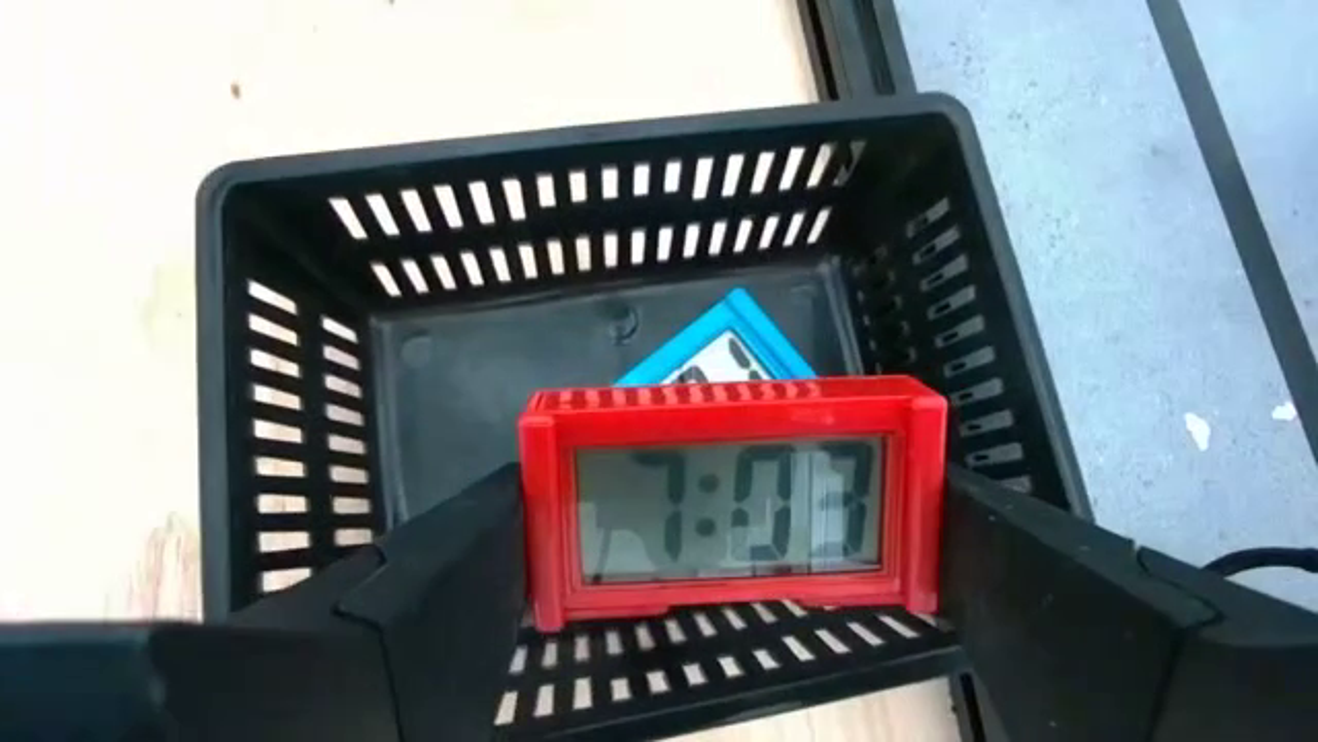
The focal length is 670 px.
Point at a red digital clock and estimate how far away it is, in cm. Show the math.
Pixel: (725, 493)
Opposite edges: (528, 511), (942, 493)
Apparent size = √((942 - 528)² + (511 - 493)²) = 414 px
Actual size ≈ 5.7 cm
Depth = focal length · actual size / apparent size = 670 · 5.7 / 414 = 9.2 cm
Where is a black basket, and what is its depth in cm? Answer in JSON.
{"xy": [441, 277], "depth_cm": 14.5}
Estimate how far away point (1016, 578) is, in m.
0.080
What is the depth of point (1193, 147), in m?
0.930
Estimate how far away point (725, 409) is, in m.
0.091
